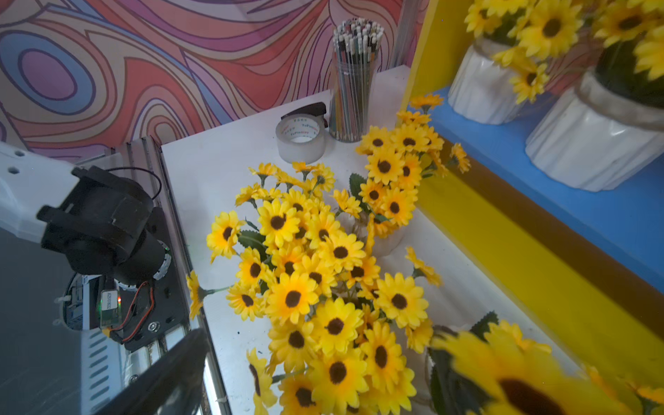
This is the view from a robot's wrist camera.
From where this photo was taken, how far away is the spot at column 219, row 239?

20 centimetres

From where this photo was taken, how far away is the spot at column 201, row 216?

39 centimetres

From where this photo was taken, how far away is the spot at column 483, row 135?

31 centimetres

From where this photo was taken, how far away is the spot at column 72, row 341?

28 centimetres

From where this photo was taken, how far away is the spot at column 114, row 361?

27 centimetres

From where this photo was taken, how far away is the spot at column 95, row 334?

28 centimetres

